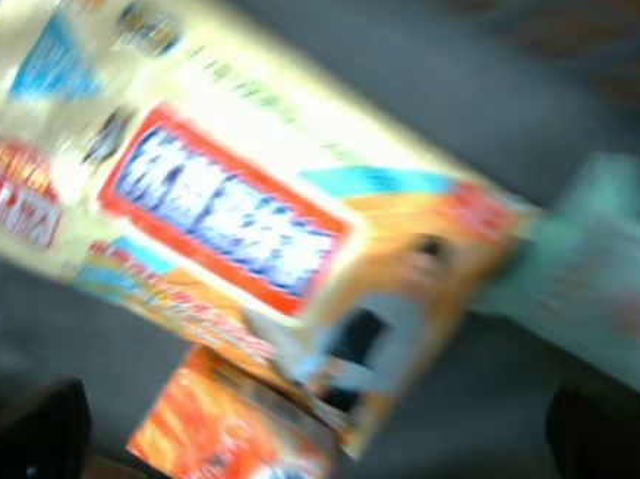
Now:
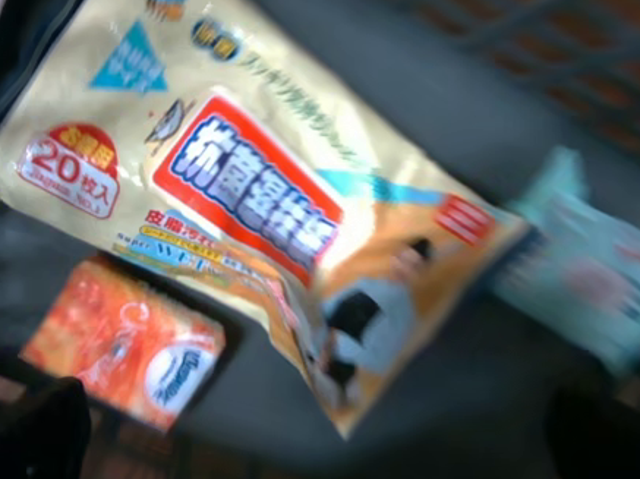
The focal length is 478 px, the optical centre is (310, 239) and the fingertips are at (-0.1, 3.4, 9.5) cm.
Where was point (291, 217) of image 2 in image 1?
[273, 232]
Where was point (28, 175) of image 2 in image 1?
out of view
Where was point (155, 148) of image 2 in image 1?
[95, 168]
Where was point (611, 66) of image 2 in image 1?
out of view
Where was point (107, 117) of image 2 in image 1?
[38, 133]
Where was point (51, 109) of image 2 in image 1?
out of view
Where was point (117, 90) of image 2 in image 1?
[46, 100]
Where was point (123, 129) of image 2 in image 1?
[58, 146]
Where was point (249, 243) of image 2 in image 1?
[212, 269]
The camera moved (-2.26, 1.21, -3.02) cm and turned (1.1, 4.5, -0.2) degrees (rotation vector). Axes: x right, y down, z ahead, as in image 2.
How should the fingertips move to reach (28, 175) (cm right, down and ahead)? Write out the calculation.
Match in image 1: out of view, so can't triangulate
Depth ≈ 18.3 cm
Right of the camera = (x - centre x) × depth / focal length = (28 - 310) × 18.3 / 478 = -10.8 cm
Down from the camera = (y - centre y) × depth / focal length = (175 - 239) × 18.3 / 478 = -2.5 cm
From the fingertips = (right, down, depth) - fingertips = (-10.8, -2.5, 18.3) - (-0.1, 3.4, 9.5) = (-10.7, -5.9, 8.8) cm
Would closing now pinch that exact spot? no
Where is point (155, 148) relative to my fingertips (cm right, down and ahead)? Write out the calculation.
Match in image 1: (95, 168)
Lens distortion: small
With the camera's turn undone = (95, 168) rotated by (-1.1, -4.5, 0.2) degrees = (49, 174)
Disparity in x = 49 - 155 = -106 px
Pixels from centre = 49 - 310 = -261 px
Depth = (focal length × move right - pixels from centre × move ahead) / disparity = (478 × (-2.26) - (-261) × (-3.02)) / (-106) = (-1080.28 - 788.22) / (-106) = -1868.5 / (-106) = 17.6 cm
Right of the camera = (x - centre x) × depth / focal length = (155 - 310) × 17.6 / 478 = -5.7 cm
Down from the camera = (y - centre y) × depth / focal length = (148 - 239) × 17.6 / 478 = -3.4 cm
From the fingertips = (right, down, depth) - fingertips = (-5.7, -3.4, 17.6) - (-0.1, 3.4, 9.5) = (-5.6, -6.8, 8.1) cm
Would closing now pinch that exact spot? no
